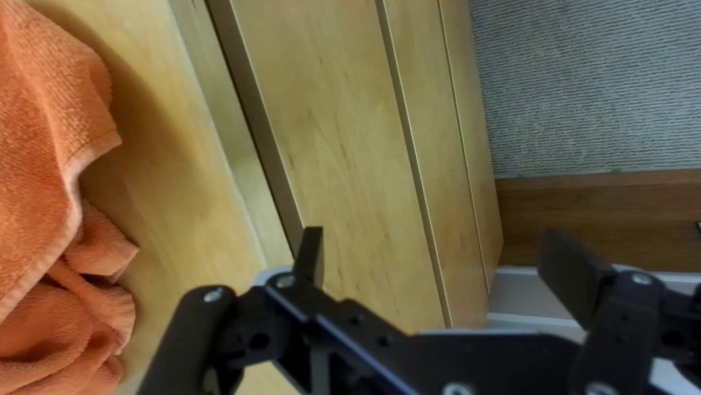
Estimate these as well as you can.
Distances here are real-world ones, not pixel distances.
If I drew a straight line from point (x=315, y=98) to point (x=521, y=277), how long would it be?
86.7 centimeters
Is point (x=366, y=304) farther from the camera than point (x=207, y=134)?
yes
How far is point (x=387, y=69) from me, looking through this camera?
40.6 centimeters
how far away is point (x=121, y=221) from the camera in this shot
27.1 centimeters
